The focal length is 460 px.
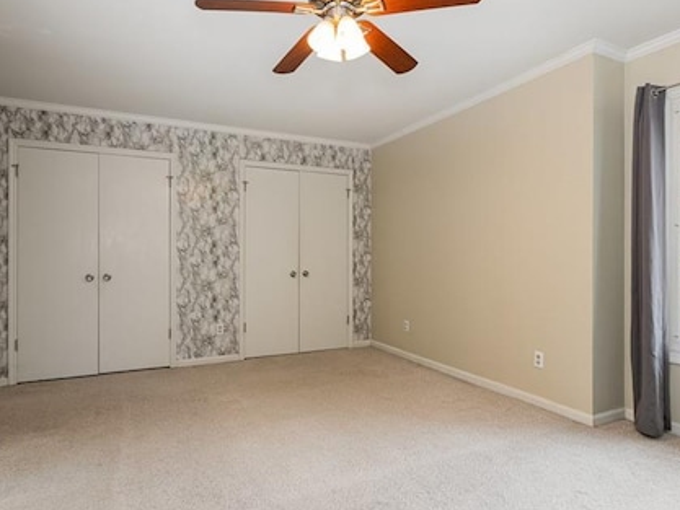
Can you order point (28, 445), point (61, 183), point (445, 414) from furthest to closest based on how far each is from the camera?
point (61, 183) > point (445, 414) > point (28, 445)

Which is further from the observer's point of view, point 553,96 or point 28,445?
point 553,96

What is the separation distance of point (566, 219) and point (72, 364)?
4.30m

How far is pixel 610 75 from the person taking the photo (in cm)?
306

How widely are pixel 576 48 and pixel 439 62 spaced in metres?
0.87

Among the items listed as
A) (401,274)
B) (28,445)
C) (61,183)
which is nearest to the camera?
(28,445)

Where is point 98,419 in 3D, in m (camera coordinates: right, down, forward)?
(-1.64, 1.12, 3.11)

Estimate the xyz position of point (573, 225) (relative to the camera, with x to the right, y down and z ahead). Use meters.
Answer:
(1.56, -0.19, 3.10)

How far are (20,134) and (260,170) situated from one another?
7.08ft

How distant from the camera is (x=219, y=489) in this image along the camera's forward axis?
217 centimetres

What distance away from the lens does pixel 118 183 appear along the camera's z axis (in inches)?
172

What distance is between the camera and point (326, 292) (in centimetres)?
533

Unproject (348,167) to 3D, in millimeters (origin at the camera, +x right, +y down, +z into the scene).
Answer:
(99, -1035, 5452)

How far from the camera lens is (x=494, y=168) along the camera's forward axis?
3748 mm

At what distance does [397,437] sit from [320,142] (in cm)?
350

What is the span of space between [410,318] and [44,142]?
3.83m

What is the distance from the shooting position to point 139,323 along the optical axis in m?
4.44

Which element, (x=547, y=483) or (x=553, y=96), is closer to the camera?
(x=547, y=483)

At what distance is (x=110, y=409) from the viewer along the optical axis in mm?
3316

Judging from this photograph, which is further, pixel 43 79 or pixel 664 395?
pixel 43 79

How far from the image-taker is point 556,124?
3.22 m

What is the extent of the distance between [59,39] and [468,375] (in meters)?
3.90

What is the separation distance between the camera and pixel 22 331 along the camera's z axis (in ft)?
13.2
